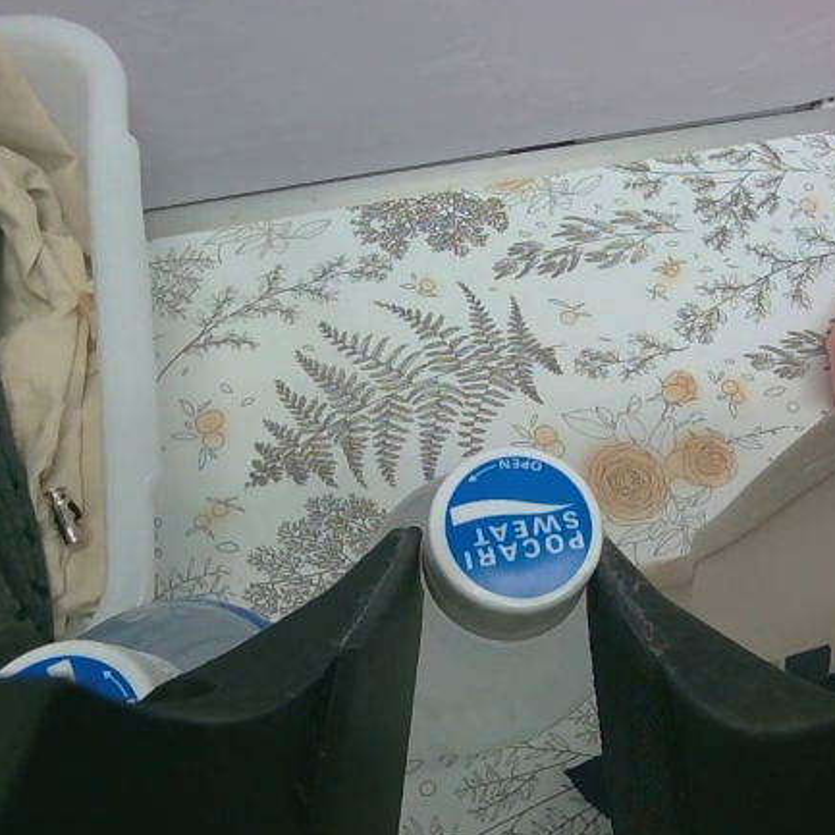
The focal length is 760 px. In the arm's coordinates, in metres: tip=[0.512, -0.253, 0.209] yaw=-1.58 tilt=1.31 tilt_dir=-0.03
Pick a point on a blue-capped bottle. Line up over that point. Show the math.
Blue-capped bottle: pixel (511, 529)
Where the gripper would land: (500, 551)
Gap right in the image ~ -0.001 m
Gap up in the image ~ -0.005 m (measured parallel to the ground, though from here the point appears above the landing spot)
Image right, in the arm's axes = (cos(yaw), sin(yaw)) = (cos(-1.58), sin(-1.58)) = (-0.009, -1.000)
Image up, in the arm's axes = (-sin(yaw), cos(yaw)) = (1.000, -0.009)
Move = gap right * image right + gap up * image up = -0.001 * (-0.009, -1.000) + (-0.005) * (1.000, -0.009) = (-0.005, 0.001) m
Goal = tip + move = (0.512, -0.253) + (-0.005, 0.001) = (0.507, -0.252) m
Distance to move = sqrt((-0.005)**2 + 0.001**2) = 0.005 m
Lined up before the move (within 0.02 m)? 0.005 < 0.02, so yes
